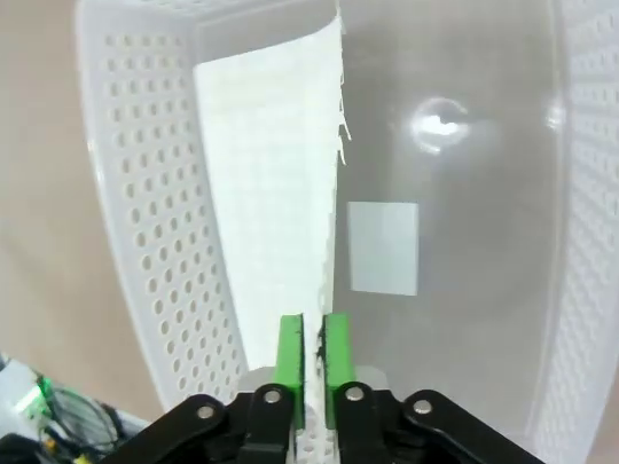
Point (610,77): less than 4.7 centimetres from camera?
no
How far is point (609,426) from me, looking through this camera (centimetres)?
Its depth is about 19.4 centimetres.
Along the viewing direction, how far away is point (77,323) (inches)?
Its depth is about 13.7 inches.
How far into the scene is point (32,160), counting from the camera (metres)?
That's 0.302 metres.
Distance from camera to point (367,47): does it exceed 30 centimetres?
no
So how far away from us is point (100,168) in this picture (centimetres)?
Approximately 17.0 centimetres.
